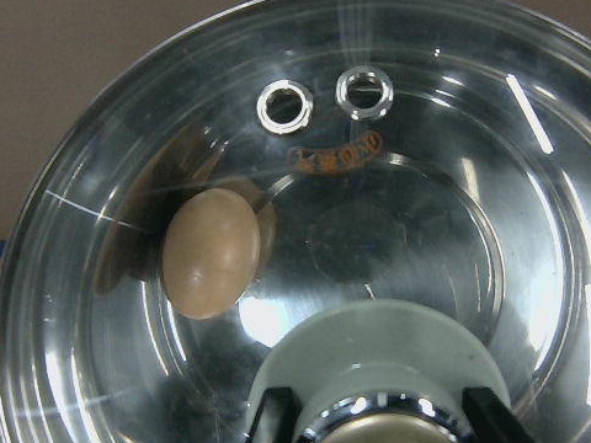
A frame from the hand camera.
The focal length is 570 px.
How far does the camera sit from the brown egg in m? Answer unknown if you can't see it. 0.242 meters
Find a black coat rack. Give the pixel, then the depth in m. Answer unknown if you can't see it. unknown
